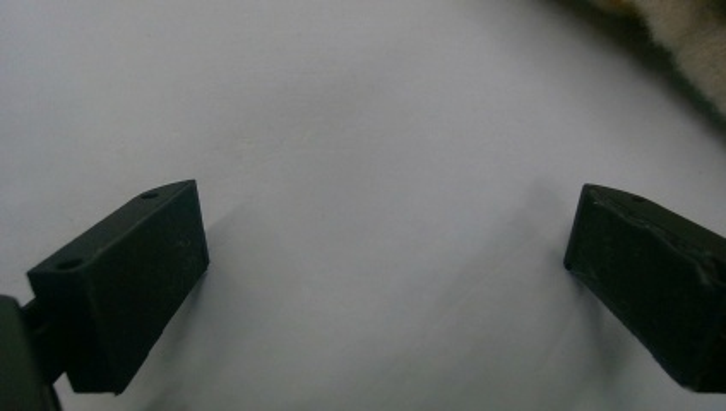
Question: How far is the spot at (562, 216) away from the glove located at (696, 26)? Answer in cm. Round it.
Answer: 7 centimetres

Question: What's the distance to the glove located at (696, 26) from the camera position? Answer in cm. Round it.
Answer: 11 centimetres

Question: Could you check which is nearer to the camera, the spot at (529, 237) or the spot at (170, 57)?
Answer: the spot at (529, 237)

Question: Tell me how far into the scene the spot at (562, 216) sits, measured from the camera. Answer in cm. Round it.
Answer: 10 centimetres

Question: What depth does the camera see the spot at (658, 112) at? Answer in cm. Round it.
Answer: 12 centimetres

